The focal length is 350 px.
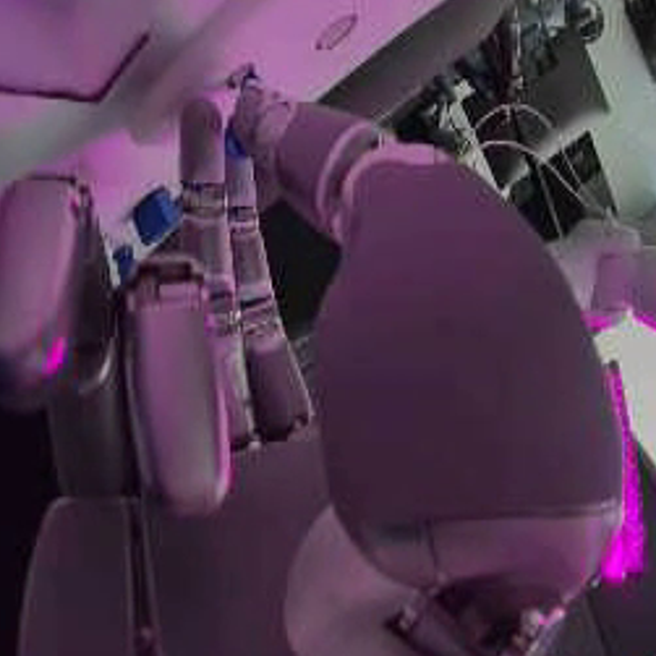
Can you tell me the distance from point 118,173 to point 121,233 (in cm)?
6.7

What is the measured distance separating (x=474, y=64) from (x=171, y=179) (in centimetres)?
68.7

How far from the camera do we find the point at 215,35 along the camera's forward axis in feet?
0.283

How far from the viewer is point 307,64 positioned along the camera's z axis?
146 mm

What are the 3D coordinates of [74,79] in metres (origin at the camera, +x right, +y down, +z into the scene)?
(-0.048, -0.034, 0.047)

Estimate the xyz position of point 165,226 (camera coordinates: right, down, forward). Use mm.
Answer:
(-81, -38, 160)

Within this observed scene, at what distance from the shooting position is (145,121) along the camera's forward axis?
0.337 ft

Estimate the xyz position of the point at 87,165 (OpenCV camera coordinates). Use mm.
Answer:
(-88, -43, 102)

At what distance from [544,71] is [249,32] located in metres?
1.539

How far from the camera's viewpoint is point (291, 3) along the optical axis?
91mm

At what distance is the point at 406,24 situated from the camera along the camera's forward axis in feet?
0.629

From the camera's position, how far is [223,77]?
0.107 meters

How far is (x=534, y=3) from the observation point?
95.4 cm

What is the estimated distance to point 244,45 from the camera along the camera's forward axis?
0.097 meters

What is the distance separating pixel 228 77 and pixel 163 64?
29mm

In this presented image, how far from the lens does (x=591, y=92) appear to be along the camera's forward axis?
102.3 cm
